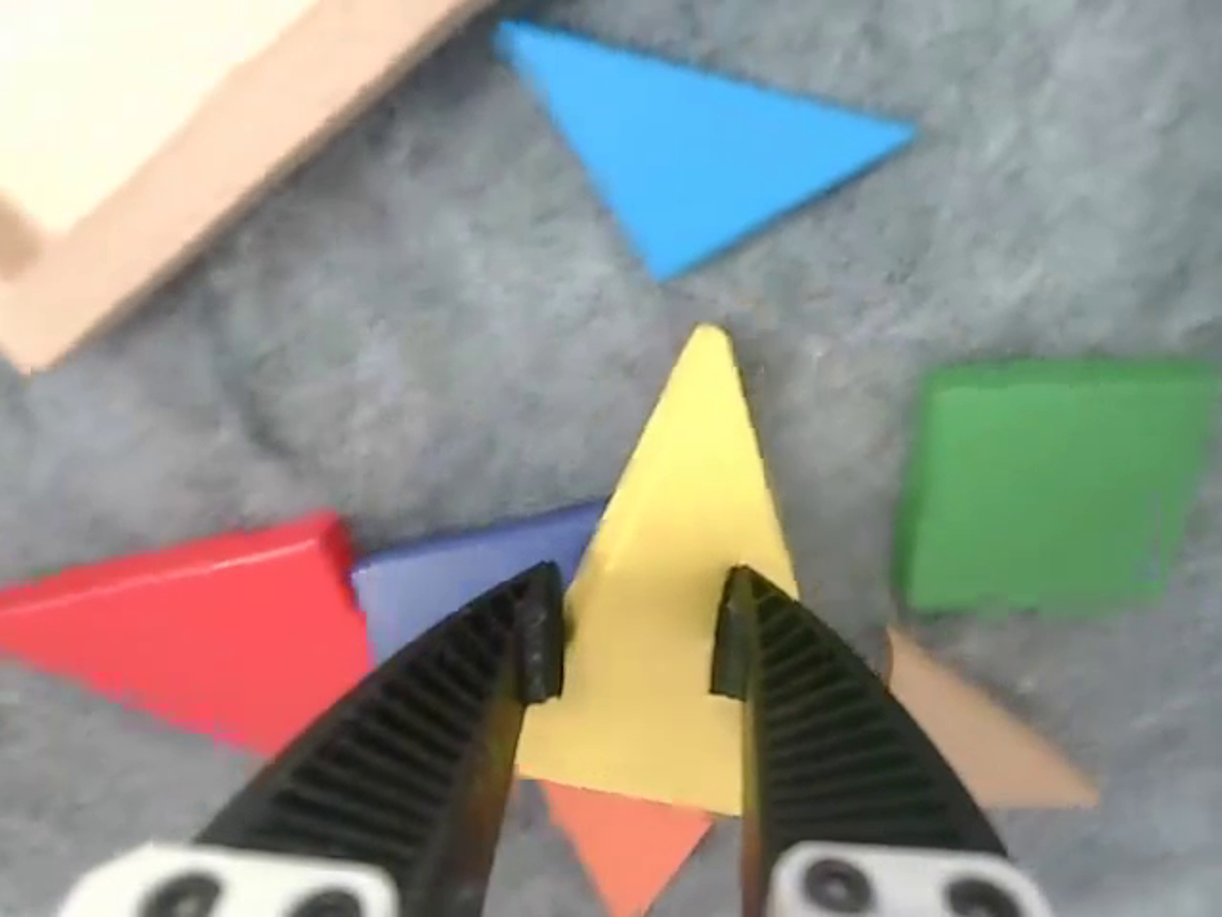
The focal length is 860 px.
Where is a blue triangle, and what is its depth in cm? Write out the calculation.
Position in the image: (697, 144)
Opposite edges: (654, 276), (707, 73)
Span in the image = sqrt((707 - 654)**2 + (276 - 73)**2) = 210 px
Actual span ~ 2.5 cm
Distance from the camera = focal length * actual span / span in the image = 860 * 2.5 / 210 = 10.2 cm
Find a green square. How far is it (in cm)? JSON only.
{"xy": [1049, 488], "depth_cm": 12.3}
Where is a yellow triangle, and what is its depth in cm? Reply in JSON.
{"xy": [678, 480], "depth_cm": 12.3}
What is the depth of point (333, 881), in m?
0.072
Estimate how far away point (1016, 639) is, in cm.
14.4
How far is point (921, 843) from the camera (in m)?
0.080
